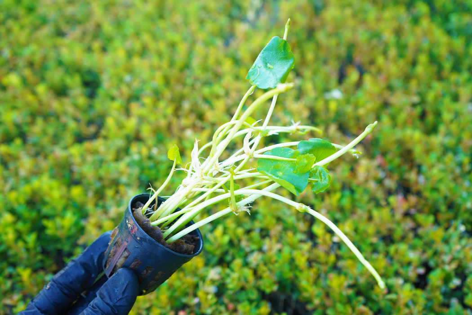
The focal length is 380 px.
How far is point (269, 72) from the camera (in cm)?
22.9
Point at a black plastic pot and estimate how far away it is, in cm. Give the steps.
Position in the image: (145, 251)
Endpoints: (118, 229), (173, 272)
Apparent size = √((173 - 118)² + (272 - 229)²) = 70 px
Real size ≈ 4.3 cm
Distance = focal length · real size / apparent size = 380 · 4.3 / 70 = 23.3 cm
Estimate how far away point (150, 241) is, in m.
0.227
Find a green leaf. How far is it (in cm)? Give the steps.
Position in the image: (272, 65)
Endpoints: (257, 86), (287, 42)
Apparent size = √((287 - 257)² + (86 - 42)²) = 53 px
Real size ≈ 3.2 cm
Distance = focal length · real size / apparent size = 380 · 3.2 / 53 = 22.9 cm
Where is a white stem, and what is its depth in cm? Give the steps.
Position in the image: (348, 244)
Endpoints: (308, 207), (384, 287)
Apparent size = √((384 - 308)² + (287 - 207)²) = 110 px
Real size ≈ 5.9 cm
Distance = focal length · real size / apparent size = 380 · 5.9 / 110 = 20.4 cm
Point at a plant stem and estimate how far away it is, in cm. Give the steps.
Position in the image: (220, 213)
Endpoints: (167, 240), (277, 183)
Apparent size = √((277 - 167)² + (240 - 183)²) = 124 px
Real size ≈ 7.7 cm
Distance = focal length · real size / apparent size = 380 · 7.7 / 124 = 23.6 cm
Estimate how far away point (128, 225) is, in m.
0.235
